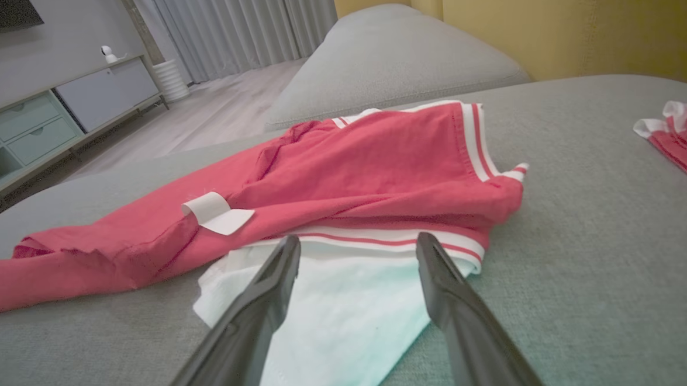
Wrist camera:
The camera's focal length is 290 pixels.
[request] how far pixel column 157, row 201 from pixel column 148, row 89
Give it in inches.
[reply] 116.1
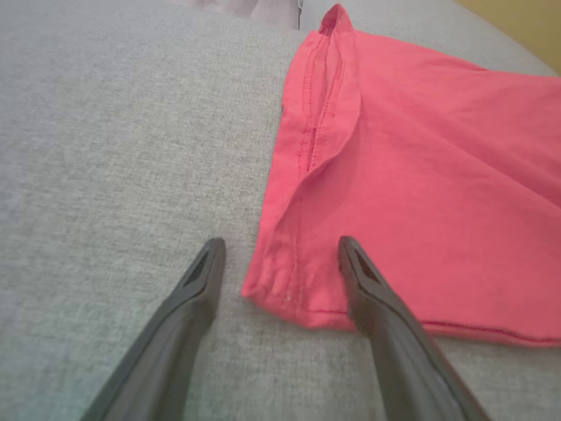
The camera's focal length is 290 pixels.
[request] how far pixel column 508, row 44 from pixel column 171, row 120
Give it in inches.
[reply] 33.3
